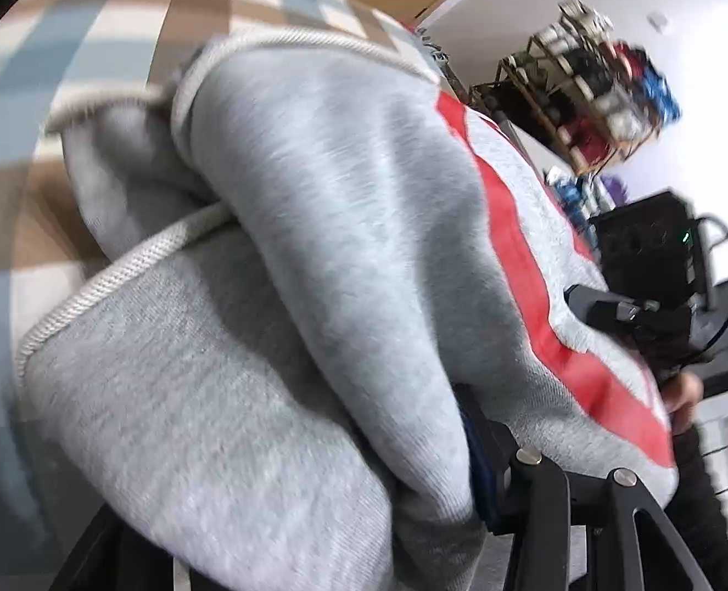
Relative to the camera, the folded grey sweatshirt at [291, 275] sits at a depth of 8 centimetres.
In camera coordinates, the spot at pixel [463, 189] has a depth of 10 centimetres.
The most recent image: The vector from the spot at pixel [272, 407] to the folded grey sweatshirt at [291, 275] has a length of 3 centimetres.
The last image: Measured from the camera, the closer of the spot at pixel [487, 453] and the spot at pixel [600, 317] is the spot at pixel [487, 453].
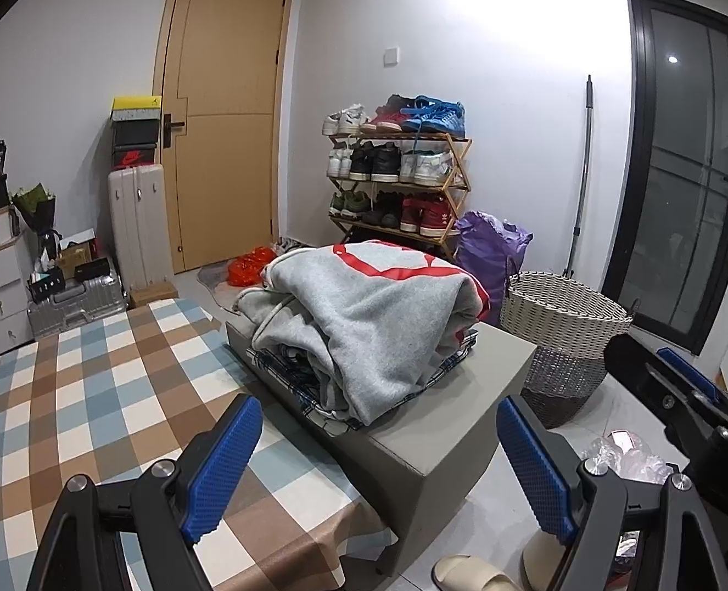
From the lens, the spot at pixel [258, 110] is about 184 centimetres away.
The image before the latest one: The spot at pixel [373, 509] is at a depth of 7 centimetres.
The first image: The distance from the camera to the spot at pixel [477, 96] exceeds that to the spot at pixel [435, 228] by 120 centimetres.
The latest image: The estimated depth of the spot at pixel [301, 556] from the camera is 23 centimetres.
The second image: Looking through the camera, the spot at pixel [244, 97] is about 174 centimetres away.
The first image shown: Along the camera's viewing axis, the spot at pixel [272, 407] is 8 centimetres out.
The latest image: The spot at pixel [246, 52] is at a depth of 161 centimetres.
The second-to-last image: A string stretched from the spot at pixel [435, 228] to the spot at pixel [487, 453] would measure 6 centimetres.
